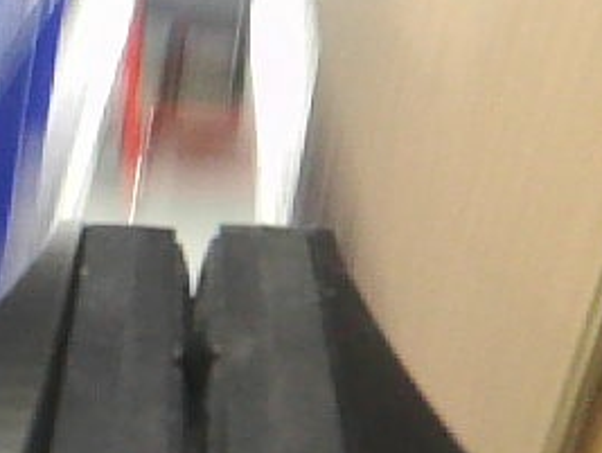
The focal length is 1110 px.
### Please tell me the depth of the spot at pixel (131, 296) as seen from the camera.
1: 0.048 m
2: 0.101 m
2

### Please tell me the depth of the spot at pixel (312, 336) as seen from the camera.
1: 0.098 m
2: 0.045 m
1

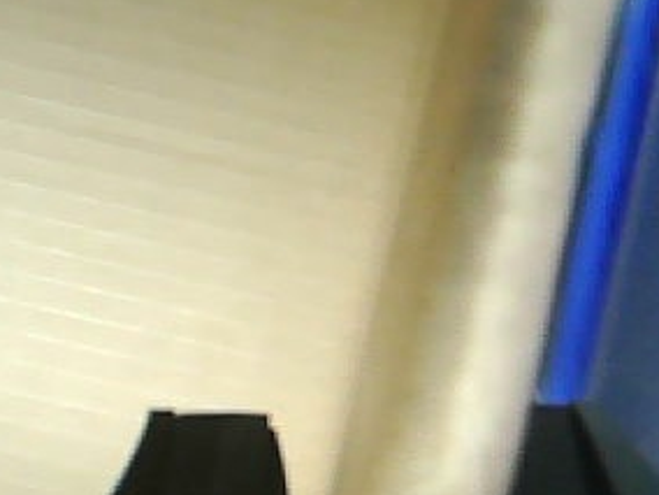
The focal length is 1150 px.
### Please tell me the depth of the spot at pixel (595, 33) as seen from the camera.
1: 0.083 m
2: 0.054 m
1

### Please tell me the depth of the spot at pixel (363, 42) as seen from the camera.
1: 0.305 m
2: 0.144 m
1

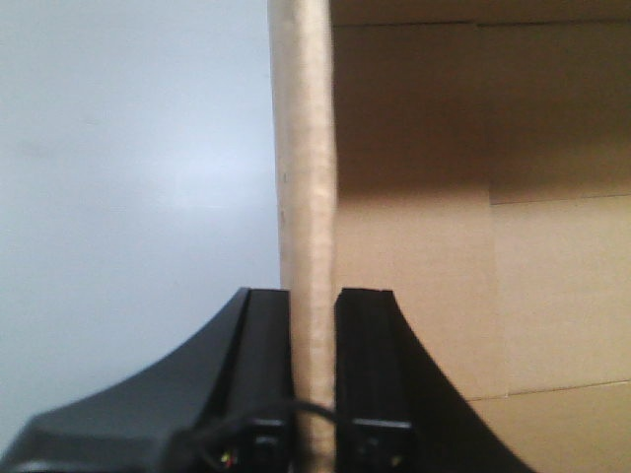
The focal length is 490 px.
### Please tell me the depth of the spot at pixel (336, 377) as seen from the camera.
1: 0.085 m
2: 0.044 m
1

### Please tell me the depth of the spot at pixel (425, 411) as seen from the camera.
1: 0.315 m
2: 0.154 m
3: 0.075 m
4: 0.037 m
3

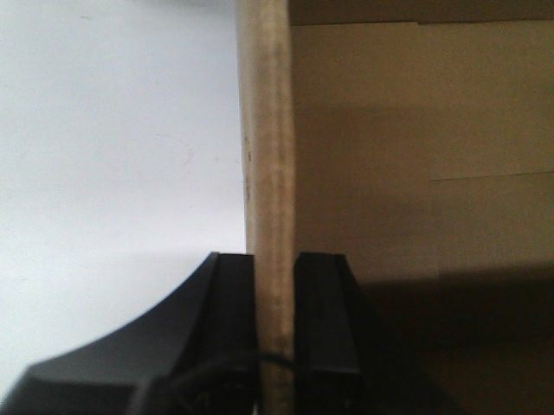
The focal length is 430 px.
### Please tell me the depth of the spot at pixel (190, 54) as seen from the camera.
1: 0.716 m
2: 0.425 m
2

### Please tell me the depth of the spot at pixel (248, 381) as seen from the camera.
1: 0.009 m
2: 0.019 m
3: 0.039 m
4: 0.078 m
4

